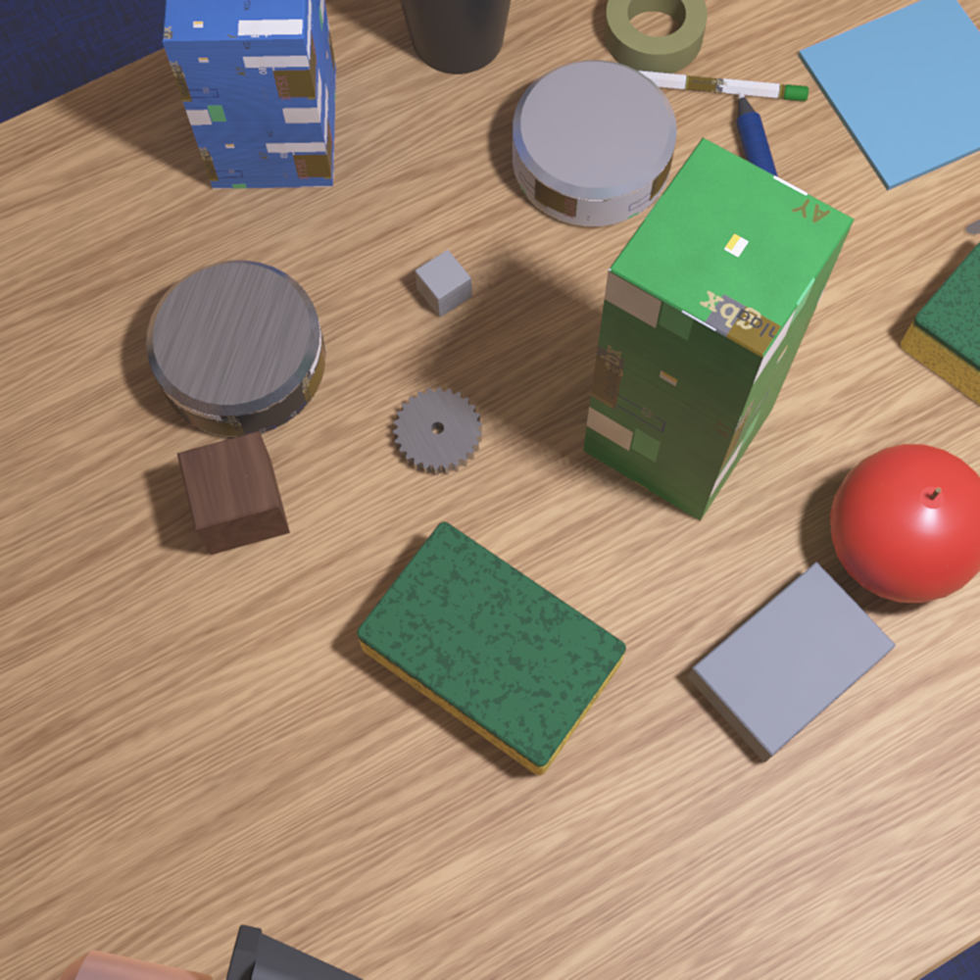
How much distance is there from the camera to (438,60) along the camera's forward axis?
0.794 metres

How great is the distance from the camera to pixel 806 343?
0.746m

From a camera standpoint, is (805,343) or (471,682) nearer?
(471,682)

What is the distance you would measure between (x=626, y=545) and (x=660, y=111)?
22.8 cm

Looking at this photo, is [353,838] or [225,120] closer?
[353,838]

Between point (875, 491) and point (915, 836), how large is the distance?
0.516 ft

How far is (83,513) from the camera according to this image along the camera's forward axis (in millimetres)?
717

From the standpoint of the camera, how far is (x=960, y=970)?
140.2 cm

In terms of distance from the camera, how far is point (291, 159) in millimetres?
755

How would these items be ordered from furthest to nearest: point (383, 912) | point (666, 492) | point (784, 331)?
point (666, 492), point (383, 912), point (784, 331)

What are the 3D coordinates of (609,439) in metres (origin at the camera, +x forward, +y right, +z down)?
(0.694, 0.057, -0.024)

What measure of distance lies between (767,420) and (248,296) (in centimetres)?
26.6

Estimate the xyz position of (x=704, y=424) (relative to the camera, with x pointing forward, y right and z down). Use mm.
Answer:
(618, 91, -28)

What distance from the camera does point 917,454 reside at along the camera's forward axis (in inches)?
25.92

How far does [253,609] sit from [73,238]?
229mm

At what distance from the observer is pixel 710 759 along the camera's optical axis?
0.673 m

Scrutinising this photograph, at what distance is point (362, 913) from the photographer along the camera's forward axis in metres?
0.650
